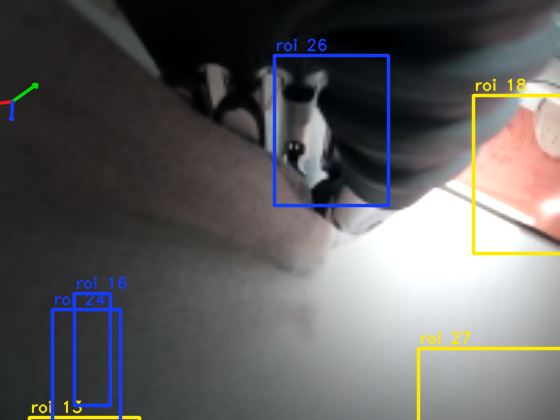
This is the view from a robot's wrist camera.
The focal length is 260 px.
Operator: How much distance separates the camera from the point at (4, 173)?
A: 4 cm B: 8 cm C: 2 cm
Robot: B
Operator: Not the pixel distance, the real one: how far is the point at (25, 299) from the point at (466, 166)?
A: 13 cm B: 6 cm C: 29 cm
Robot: A
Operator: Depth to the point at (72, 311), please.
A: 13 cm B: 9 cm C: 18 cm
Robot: B
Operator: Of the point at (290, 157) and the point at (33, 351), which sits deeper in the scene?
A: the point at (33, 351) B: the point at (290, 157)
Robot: B
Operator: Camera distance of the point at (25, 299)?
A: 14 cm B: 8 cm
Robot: B
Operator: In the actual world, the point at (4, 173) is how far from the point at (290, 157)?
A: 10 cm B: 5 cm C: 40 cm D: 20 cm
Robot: A
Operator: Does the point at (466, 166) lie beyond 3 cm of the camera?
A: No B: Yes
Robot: B
